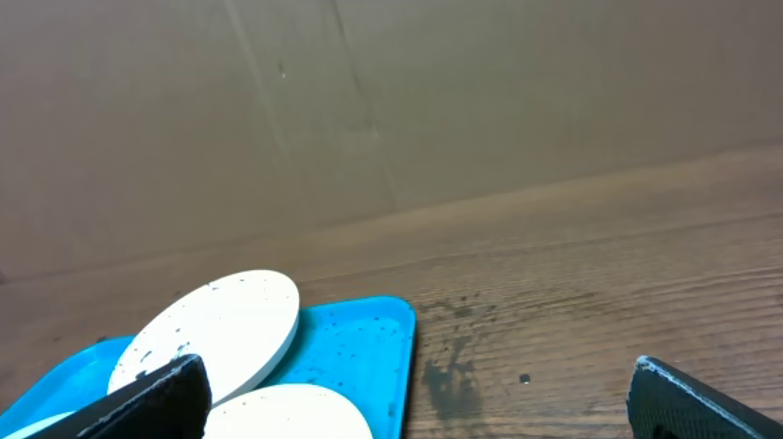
The lateral move that lines the hand up with the white plate seen at (210, 330) is 21.9 centimetres to the left.
In the pointing direction, the distance still to close between the jaws and the white plate seen at (210, 330) is 29.5 centimetres.
